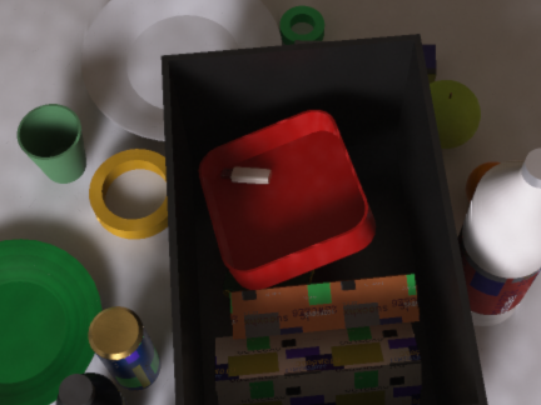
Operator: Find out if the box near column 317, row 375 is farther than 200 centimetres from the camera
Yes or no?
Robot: No
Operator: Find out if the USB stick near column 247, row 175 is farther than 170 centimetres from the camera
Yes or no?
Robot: No
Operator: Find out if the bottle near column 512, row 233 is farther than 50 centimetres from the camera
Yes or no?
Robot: Yes
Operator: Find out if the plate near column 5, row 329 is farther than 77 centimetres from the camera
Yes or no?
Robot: Yes
